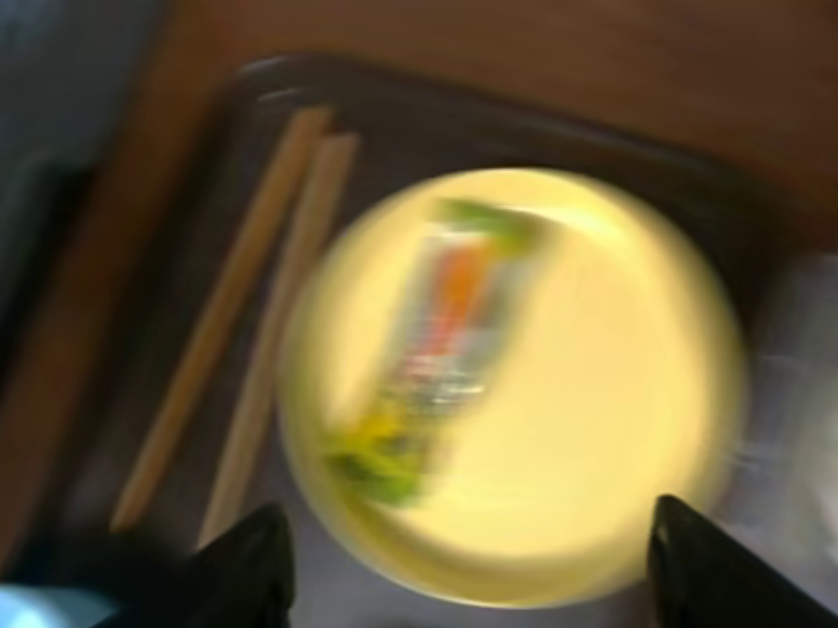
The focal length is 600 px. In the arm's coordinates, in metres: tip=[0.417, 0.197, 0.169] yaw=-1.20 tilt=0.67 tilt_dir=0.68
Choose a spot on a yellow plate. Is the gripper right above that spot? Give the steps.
Yellow plate: at (599, 427)
Where the gripper would land: (553, 490)
Offset right in the picture: about 0.021 m
Offset up in the picture: about 0.027 m
Picture right, in the arm's axes = (cos(yaw), sin(yaw)) = (cos(-1.20), sin(-1.20)) = (0.362, -0.932)
Picture up, in the arm's axes = (-sin(yaw), cos(yaw)) = (0.932, 0.362)
Move = offset right * picture right + offset up * picture up = 0.021 * (0.362, -0.932) + 0.027 * (0.932, 0.362) = (0.033, -0.010) m
New position = tip + move = (0.417, 0.197) + (0.033, -0.010) = (0.450, 0.187) m
Distance to move = sqrt(0.033^2 + (-0.010)^2) = 0.034 m
Lined up (within 0.02 m)? 0.034 >= 0.02, so no
